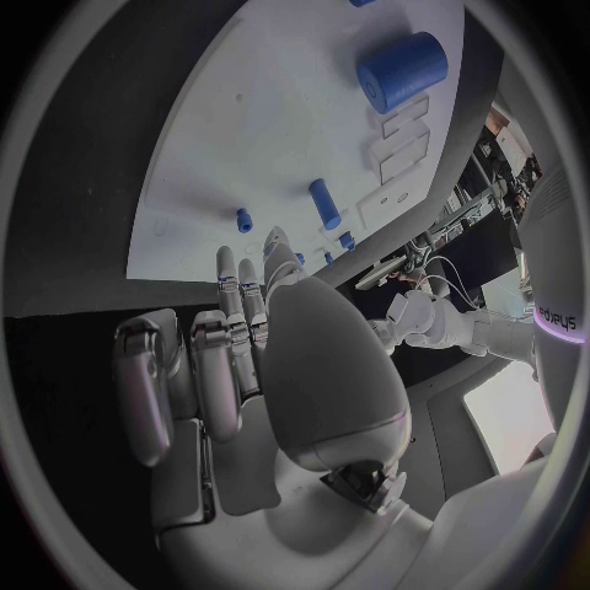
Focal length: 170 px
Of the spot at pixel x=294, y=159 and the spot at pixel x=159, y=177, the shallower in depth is the spot at pixel x=159, y=177.
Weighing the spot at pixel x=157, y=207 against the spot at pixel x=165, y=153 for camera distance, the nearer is the spot at pixel x=165, y=153.
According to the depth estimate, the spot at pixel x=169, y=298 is 22 cm from the camera.
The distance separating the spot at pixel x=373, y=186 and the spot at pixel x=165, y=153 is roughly 23 cm.
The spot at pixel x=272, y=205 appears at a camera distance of 15 cm.
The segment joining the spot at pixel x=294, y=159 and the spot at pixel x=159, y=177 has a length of 10 cm.
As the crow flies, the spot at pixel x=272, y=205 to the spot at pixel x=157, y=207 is 10 cm.
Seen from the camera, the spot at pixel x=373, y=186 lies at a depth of 19 cm.
